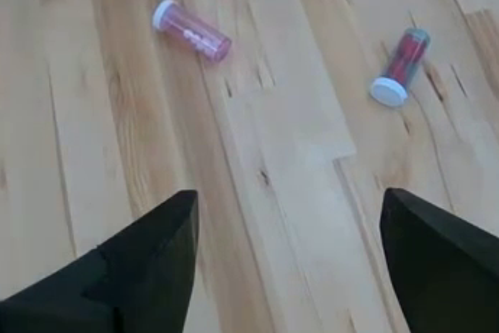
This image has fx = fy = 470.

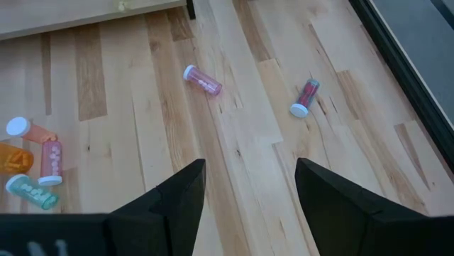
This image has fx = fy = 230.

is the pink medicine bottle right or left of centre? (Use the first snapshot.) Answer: Right
